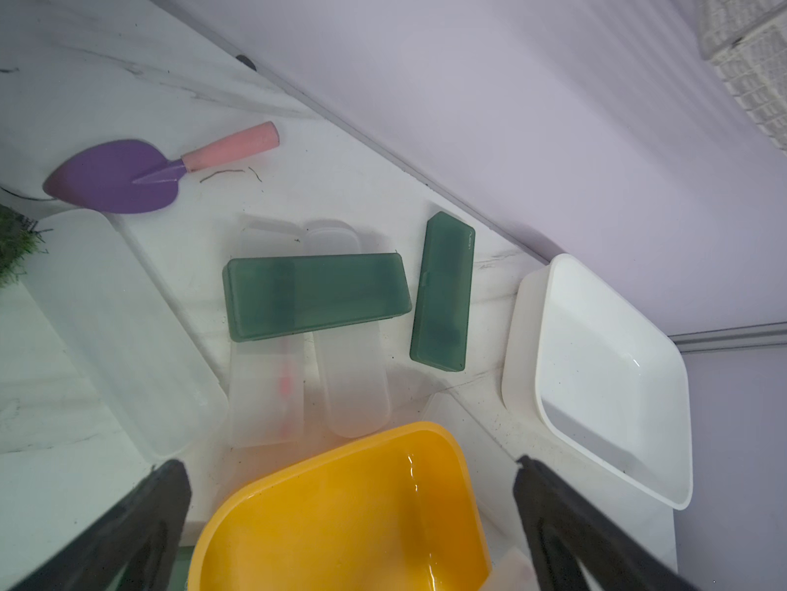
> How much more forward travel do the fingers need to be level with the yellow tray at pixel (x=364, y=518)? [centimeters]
Roughly 13.8 cm.
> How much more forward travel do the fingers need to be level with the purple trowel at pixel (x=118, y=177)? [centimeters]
Roughly 26.1 cm.
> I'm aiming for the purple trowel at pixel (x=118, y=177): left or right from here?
It's left for the purple trowel at pixel (x=118, y=177).
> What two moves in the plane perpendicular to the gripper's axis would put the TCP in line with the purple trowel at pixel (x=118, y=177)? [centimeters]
You'd move 22.6 cm to the left and 3.6 cm up.
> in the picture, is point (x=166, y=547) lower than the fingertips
Yes.
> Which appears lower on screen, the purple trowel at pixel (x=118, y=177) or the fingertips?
The fingertips are lower in the image.
